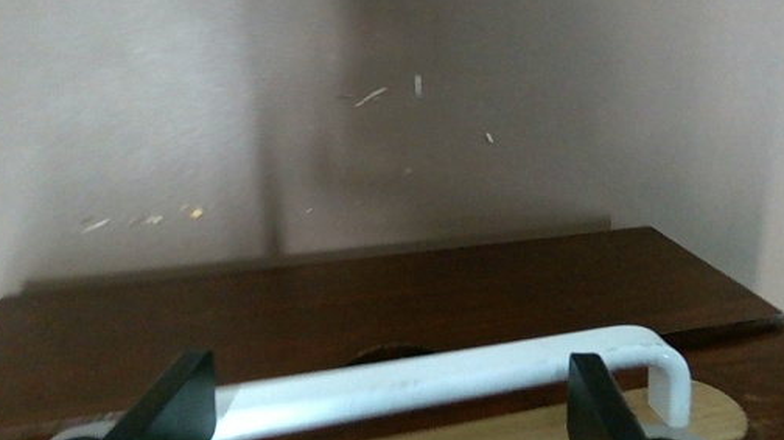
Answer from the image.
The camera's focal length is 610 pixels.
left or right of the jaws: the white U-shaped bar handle left
